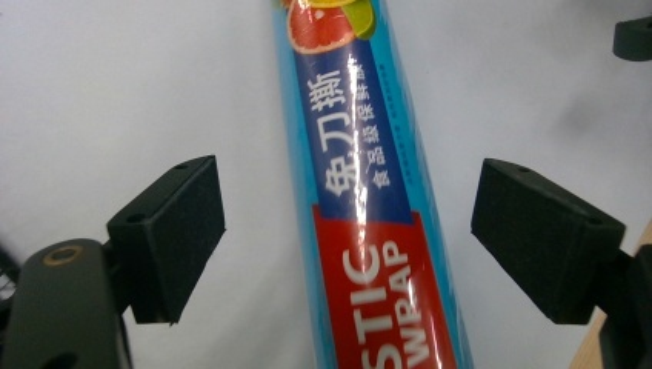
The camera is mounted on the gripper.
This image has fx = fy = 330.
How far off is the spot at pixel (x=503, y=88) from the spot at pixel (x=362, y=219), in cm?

13.9

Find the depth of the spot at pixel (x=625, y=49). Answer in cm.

15.8

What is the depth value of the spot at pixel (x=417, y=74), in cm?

19.5

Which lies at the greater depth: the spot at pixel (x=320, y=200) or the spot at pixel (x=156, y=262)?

spot at pixel (x=320, y=200)

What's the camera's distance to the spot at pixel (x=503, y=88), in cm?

19.5

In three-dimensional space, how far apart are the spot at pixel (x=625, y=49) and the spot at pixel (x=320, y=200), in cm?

16.5

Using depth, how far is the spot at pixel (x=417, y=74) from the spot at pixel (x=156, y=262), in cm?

17.4

